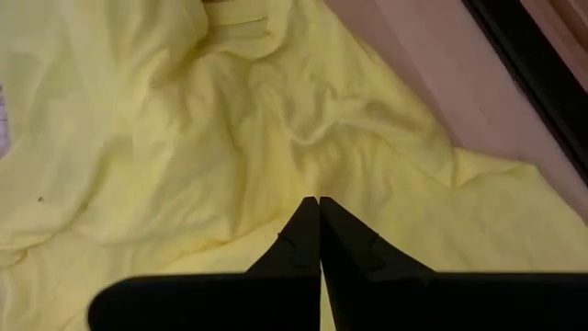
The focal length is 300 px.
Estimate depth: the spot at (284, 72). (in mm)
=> 276 millimeters or so.
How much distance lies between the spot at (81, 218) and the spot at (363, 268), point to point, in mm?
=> They're about 369 millimeters apart.
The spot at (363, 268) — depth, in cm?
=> About 6.2 centimeters from the camera.
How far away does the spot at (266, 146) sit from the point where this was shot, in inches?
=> It's about 10.6 inches away.
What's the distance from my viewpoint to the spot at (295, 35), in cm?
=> It's about 27.6 centimeters away.
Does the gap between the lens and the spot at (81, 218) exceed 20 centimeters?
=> yes
